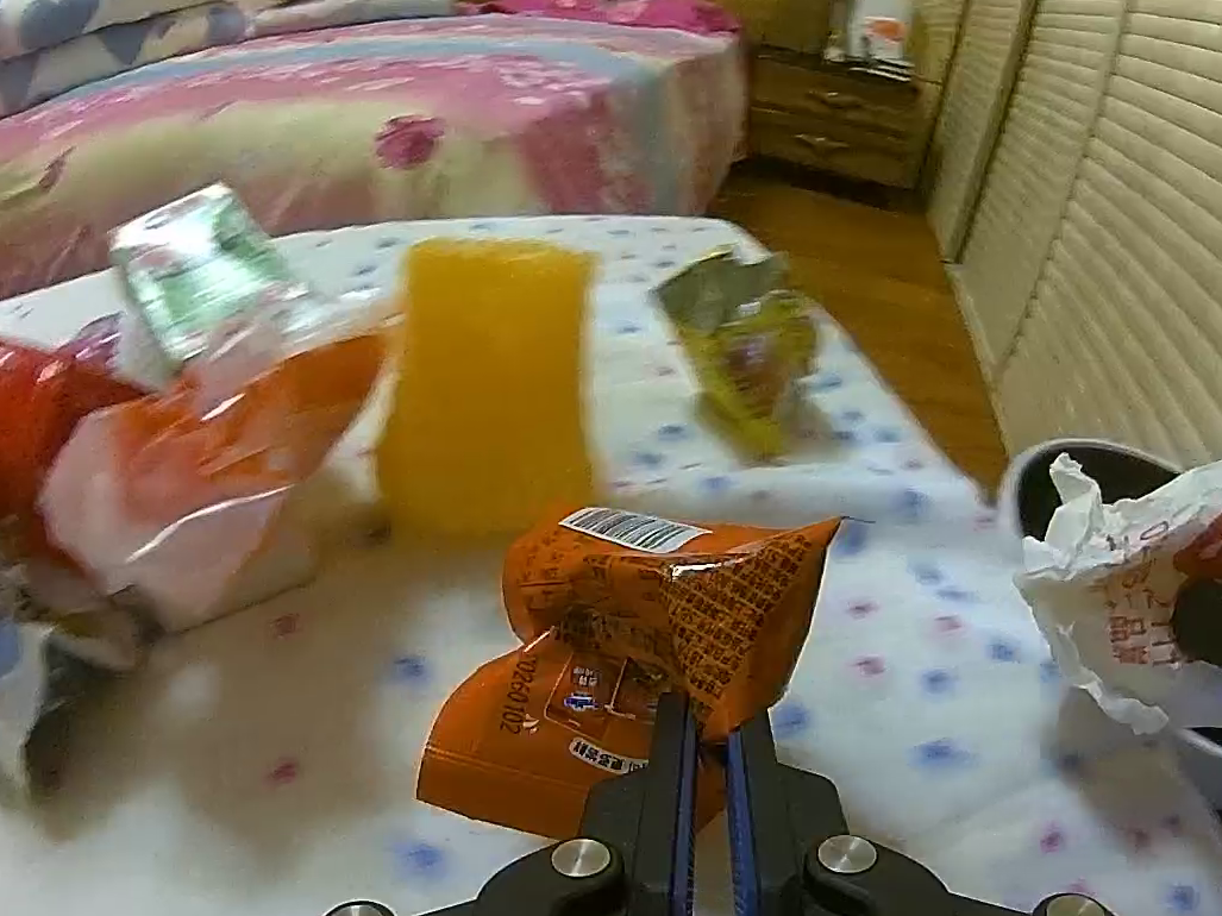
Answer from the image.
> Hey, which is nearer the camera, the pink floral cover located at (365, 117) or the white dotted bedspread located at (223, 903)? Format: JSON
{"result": "white dotted bedspread"}
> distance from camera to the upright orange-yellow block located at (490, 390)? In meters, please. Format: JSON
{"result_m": 0.170}
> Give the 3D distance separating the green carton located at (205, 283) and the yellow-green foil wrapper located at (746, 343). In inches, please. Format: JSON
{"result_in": 6.6}
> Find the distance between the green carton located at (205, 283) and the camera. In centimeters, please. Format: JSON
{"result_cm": 16.9}
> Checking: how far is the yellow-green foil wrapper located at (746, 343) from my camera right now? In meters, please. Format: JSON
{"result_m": 0.231}
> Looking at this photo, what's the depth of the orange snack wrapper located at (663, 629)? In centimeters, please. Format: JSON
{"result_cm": 11.9}
